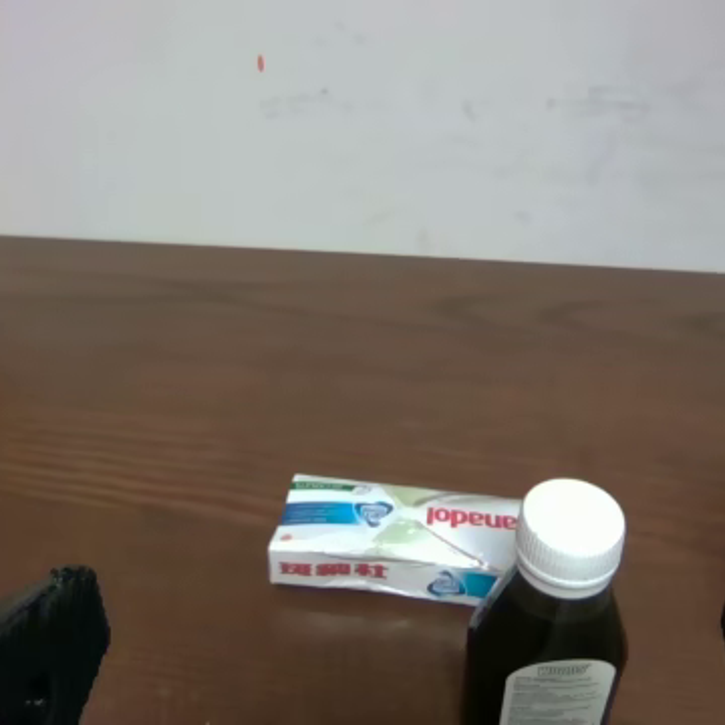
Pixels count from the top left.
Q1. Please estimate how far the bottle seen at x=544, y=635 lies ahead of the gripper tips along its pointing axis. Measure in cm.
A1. 6.7 cm

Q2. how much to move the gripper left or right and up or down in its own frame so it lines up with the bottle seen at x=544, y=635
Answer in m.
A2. 0.043 m right; 0.084 m down

